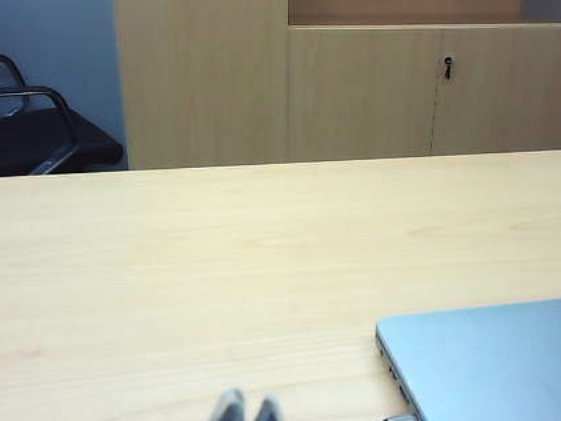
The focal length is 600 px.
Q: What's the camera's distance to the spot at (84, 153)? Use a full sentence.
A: From where the picture was taken, the spot at (84, 153) is about 1.85 metres away.
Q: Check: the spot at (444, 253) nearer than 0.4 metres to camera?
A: nope
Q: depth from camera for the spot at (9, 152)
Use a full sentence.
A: The camera is separated from the spot at (9, 152) by 1.85 metres.
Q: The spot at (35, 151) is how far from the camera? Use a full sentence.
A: Measured from the camera, the spot at (35, 151) is 1.86 metres away.
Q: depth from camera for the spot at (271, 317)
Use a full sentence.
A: The distance from the camera to the spot at (271, 317) is 0.45 metres.
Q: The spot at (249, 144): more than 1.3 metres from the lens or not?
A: yep
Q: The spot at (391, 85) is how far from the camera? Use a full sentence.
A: The distance from the camera to the spot at (391, 85) is 1.97 metres.
